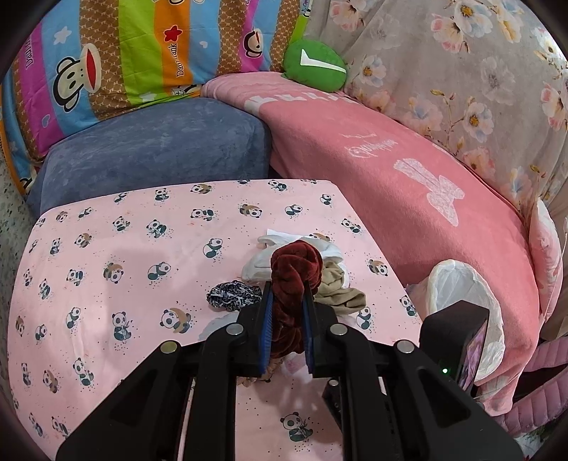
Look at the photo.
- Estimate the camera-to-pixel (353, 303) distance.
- 20.6 centimetres
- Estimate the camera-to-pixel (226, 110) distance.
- 63.6 centimetres
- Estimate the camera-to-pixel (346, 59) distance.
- 87.8 centimetres
